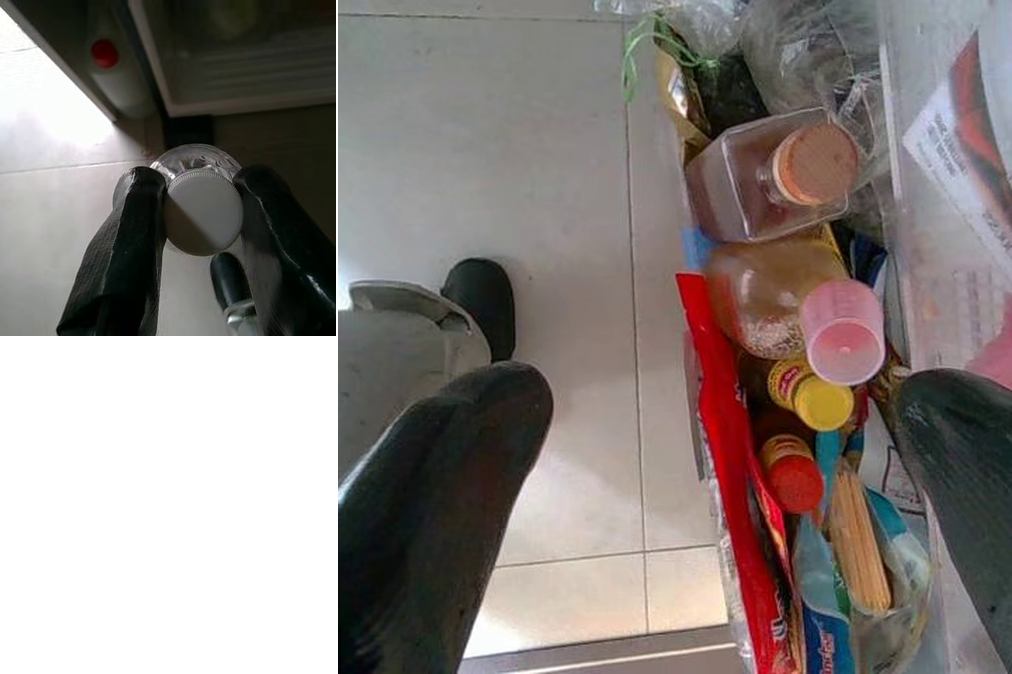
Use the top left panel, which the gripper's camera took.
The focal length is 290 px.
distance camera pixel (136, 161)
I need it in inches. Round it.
27 inches.

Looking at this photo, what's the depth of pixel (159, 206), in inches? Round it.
3 inches.

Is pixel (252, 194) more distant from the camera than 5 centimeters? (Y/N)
Y.

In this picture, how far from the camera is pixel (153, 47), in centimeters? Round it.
40 centimeters.

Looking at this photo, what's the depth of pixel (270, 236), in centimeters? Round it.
6 centimeters.

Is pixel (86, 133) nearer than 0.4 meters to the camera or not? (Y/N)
N.

